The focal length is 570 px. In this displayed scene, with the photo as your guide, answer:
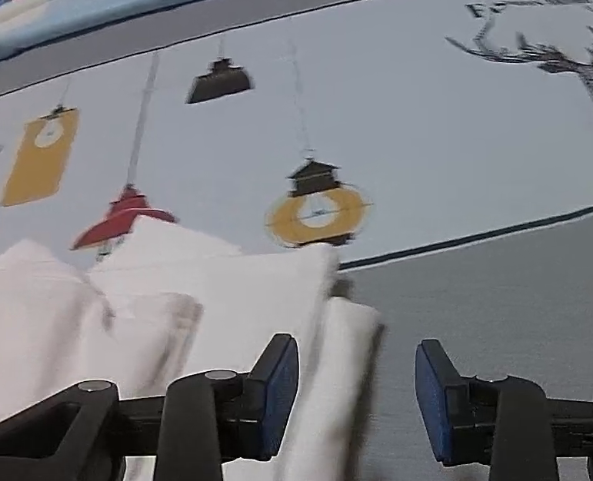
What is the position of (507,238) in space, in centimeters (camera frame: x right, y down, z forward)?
(12.0, -0.1, 31.4)

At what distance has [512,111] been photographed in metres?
0.384

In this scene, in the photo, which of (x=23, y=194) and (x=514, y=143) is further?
(x=23, y=194)

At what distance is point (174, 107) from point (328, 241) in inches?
8.32

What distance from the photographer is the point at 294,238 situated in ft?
1.150

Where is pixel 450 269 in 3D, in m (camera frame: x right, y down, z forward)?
(0.084, 0.016, 0.310)

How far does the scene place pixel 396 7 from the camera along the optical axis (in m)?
0.510

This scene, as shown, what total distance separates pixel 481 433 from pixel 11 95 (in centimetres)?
62.2

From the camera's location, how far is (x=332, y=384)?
260 mm

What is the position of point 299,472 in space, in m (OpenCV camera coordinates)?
(0.000, 0.100, 0.235)

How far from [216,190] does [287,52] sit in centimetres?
17.2

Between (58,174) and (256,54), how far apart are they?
0.676 ft

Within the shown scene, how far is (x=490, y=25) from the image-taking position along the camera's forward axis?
460 millimetres

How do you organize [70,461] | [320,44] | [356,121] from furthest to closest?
[320,44] → [356,121] → [70,461]

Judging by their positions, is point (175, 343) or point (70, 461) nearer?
point (70, 461)

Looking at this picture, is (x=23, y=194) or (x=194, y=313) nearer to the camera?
(x=194, y=313)

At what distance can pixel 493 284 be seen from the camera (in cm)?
29.7

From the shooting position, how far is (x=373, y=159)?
0.381m

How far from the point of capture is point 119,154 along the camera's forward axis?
0.448 m

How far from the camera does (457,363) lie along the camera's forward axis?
273 mm

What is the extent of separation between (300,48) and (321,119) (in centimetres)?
11.2

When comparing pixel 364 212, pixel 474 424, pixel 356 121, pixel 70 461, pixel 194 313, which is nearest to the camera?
pixel 70 461

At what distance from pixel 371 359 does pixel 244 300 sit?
75 mm
